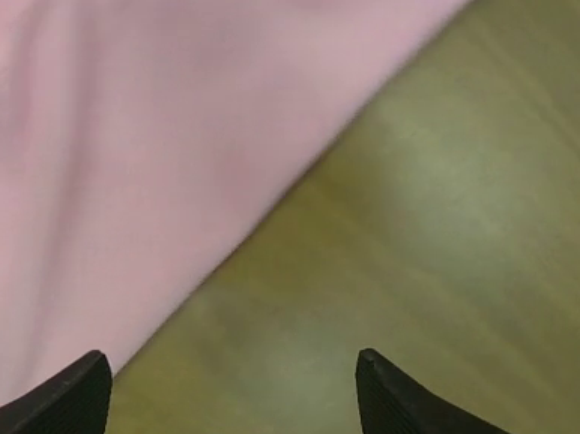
Query: What's the approach distance from the fingertips to the pink cloth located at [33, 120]? Tell me briefly.
Result: 0.094 m in the pointing direction.
Query: Looking at the image, is the pink cloth situated on the gripper's left or right? Tell me briefly.
Result: Hmm, left.
